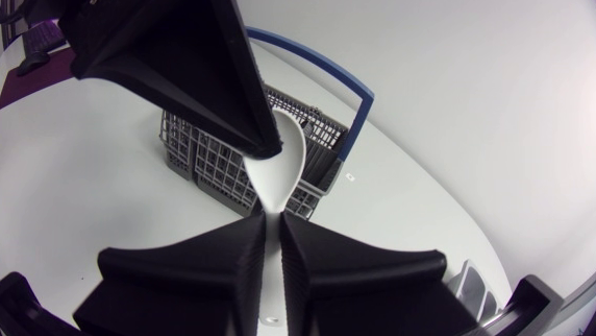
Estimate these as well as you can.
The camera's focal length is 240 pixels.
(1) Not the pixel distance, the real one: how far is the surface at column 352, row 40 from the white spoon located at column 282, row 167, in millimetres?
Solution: Somewhere around 639mm.
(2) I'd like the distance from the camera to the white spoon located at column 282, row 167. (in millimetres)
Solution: Roughly 106mm from the viewpoint.
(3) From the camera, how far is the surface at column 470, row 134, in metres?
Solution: Roughly 0.506m from the viewpoint.
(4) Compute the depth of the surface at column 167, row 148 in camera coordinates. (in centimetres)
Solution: Approximately 28.8cm.
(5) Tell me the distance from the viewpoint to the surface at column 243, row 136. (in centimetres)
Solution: I'd estimate 8.0cm.
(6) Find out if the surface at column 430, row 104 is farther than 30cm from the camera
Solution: Yes
